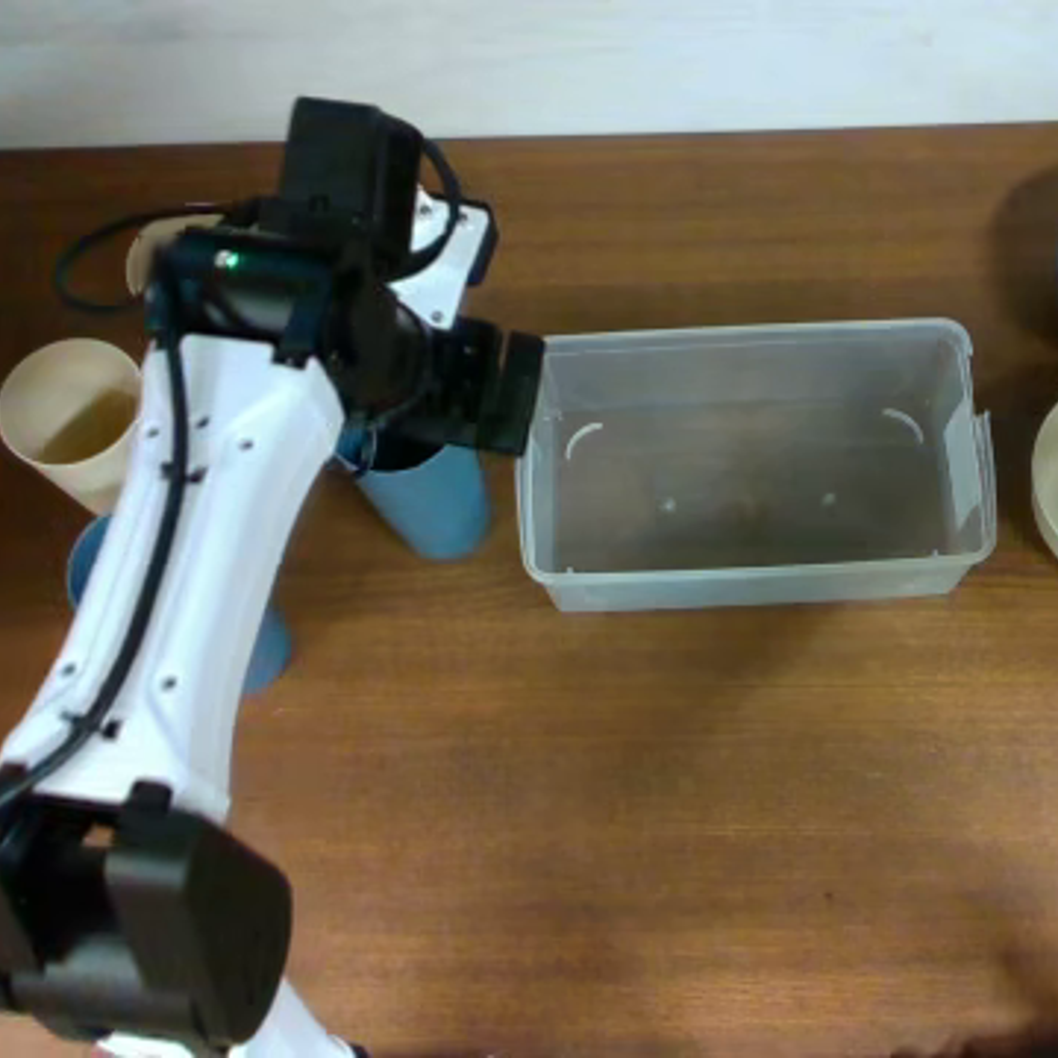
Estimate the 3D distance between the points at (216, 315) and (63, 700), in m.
0.154
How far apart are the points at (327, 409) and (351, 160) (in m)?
0.125
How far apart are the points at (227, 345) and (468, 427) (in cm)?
19.9
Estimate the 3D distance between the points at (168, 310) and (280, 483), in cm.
8.0
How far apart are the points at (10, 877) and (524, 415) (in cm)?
33.9
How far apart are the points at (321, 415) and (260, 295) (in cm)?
5.1
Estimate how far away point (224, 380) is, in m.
0.495
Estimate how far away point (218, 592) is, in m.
0.465
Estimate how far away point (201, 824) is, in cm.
42.0
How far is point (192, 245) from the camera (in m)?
0.522
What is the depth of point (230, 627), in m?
0.474
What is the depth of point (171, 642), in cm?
45.2
